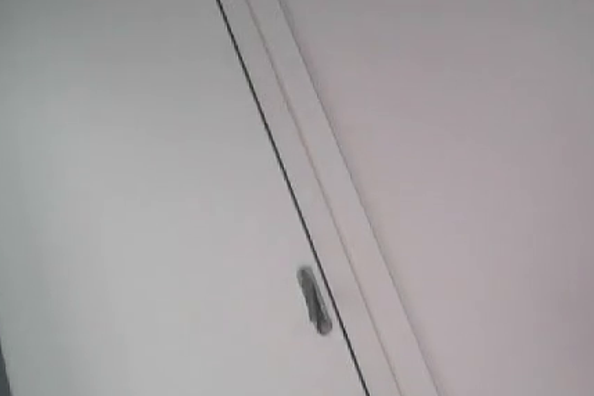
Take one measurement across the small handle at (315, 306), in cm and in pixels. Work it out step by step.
Physical span: about 14.7 cm
Edges: (300, 268), (327, 334)
Apparent span = sqrt((327 - 300)^2 + (334 - 268)^2) = 71 px
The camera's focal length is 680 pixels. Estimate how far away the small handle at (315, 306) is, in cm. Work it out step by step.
Depth = focal length * physical span / apparent span = 680 * 14.7 / 71 = 140.8 cm
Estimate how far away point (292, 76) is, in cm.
148.7
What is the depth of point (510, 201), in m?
1.345
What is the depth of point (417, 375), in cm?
131.1
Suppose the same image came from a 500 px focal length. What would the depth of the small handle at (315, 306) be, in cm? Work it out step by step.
Depth = focal length * physical span / apparent span = 500 * 14.7 / 71 = 103.5 cm
